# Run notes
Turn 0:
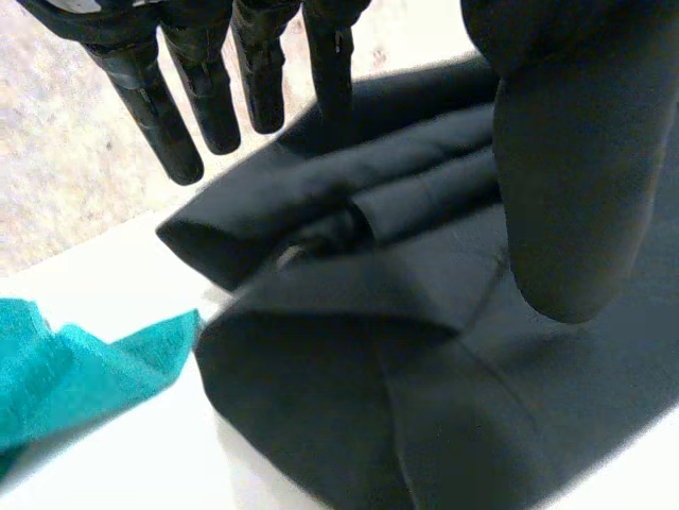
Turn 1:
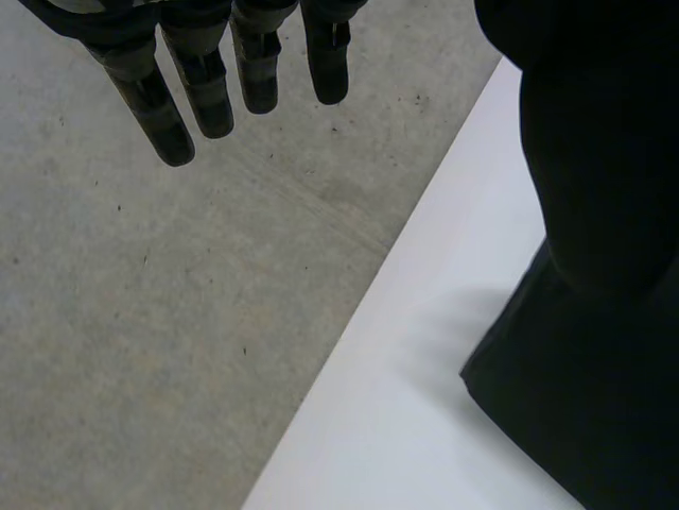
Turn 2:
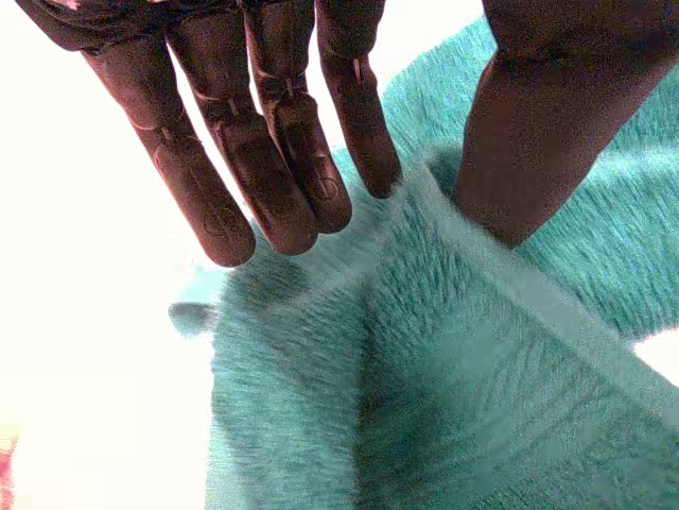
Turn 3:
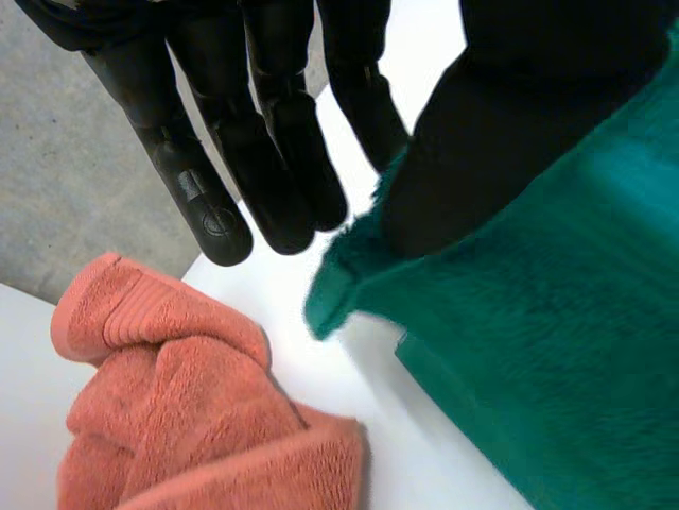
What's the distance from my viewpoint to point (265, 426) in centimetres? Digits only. 20.3
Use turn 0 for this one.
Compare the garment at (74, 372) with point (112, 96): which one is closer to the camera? garment at (74, 372)
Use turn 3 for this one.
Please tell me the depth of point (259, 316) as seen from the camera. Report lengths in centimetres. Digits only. 34.0
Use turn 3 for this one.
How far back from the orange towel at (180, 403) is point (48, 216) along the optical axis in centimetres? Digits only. 27.1
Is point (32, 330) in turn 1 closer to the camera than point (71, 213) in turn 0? yep
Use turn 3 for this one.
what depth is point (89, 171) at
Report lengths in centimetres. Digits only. 49.0
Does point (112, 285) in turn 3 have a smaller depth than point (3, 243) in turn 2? yep
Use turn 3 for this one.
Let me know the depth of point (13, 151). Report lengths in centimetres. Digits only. 45.5
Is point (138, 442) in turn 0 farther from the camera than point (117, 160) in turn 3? nope
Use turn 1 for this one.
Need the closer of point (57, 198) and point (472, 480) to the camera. point (472, 480)
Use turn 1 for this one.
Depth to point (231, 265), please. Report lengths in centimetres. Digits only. 52.5
